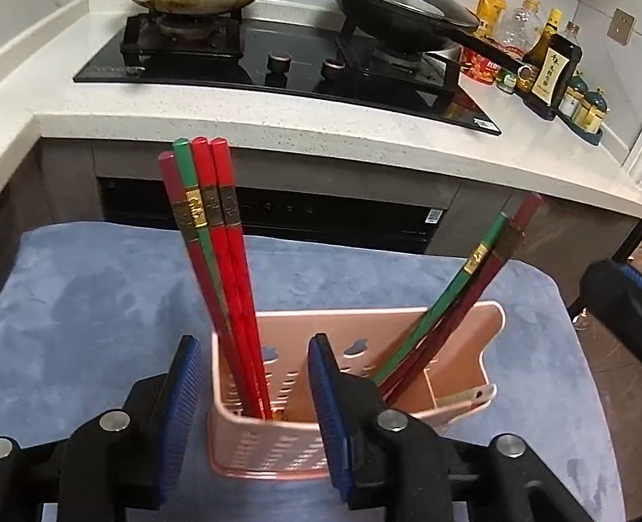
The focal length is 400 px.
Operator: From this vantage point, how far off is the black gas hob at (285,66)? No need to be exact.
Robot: ~59cm
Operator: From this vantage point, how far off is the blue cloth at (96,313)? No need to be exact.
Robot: ~33cm
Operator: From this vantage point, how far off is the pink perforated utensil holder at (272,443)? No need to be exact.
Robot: ~20cm
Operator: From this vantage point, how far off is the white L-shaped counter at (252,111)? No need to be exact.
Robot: ~53cm
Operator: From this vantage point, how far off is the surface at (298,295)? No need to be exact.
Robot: ~40cm
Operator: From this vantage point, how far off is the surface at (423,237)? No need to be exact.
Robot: ~74cm
